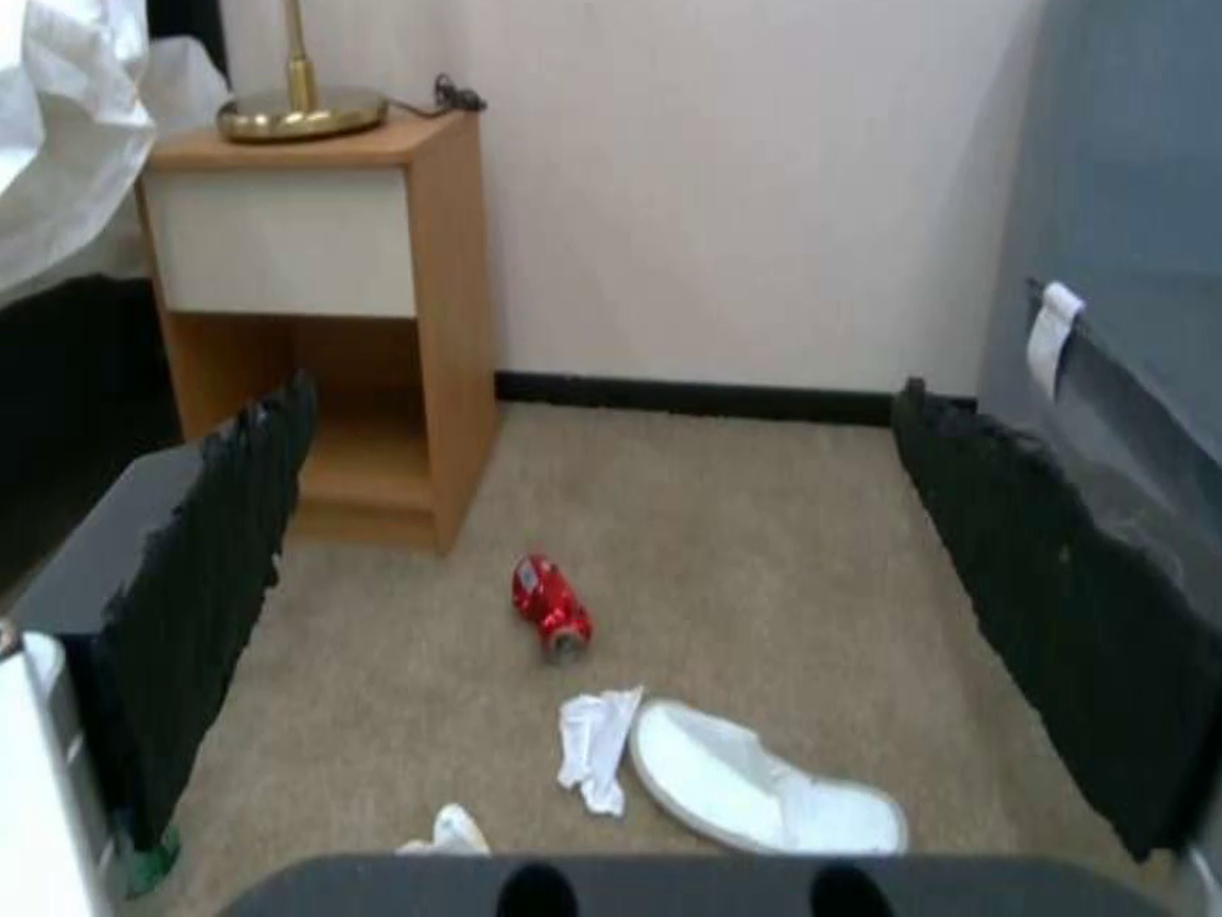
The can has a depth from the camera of 869 mm.
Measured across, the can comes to 74 mm.
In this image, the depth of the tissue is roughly 748 mm.
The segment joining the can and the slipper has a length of 291 mm.
